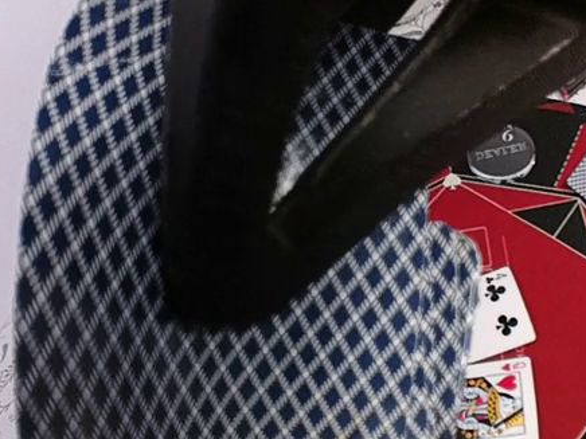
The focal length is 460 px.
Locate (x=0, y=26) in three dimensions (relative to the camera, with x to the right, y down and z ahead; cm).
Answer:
(-34.6, -21.7, 42.7)

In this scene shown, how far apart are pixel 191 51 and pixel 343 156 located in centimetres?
2.6

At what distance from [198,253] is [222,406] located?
0.02 meters

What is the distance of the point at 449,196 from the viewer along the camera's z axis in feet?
1.20

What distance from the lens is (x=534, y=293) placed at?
0.956 ft

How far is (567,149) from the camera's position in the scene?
33.9 centimetres

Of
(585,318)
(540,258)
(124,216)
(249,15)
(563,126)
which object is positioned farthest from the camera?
(563,126)

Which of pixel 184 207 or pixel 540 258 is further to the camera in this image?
pixel 540 258

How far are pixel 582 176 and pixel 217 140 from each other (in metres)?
0.36

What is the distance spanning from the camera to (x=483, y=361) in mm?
280

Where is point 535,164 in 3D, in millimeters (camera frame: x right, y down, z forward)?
(203, -43, 345)

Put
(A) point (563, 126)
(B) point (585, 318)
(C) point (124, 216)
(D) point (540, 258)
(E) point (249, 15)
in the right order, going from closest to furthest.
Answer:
(E) point (249, 15), (C) point (124, 216), (B) point (585, 318), (D) point (540, 258), (A) point (563, 126)

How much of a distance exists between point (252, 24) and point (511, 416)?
0.967ft

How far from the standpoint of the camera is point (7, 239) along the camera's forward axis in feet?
1.66

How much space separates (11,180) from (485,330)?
21.04 inches

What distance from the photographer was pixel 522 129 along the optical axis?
37.1cm

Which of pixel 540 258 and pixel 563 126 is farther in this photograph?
pixel 563 126

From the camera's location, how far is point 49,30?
47.7 cm

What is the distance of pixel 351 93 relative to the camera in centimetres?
7.0

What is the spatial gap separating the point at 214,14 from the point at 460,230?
34.1cm

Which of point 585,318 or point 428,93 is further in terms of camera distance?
point 585,318

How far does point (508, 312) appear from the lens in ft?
0.95

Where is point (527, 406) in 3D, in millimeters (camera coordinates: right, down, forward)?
(147, 122, 250)
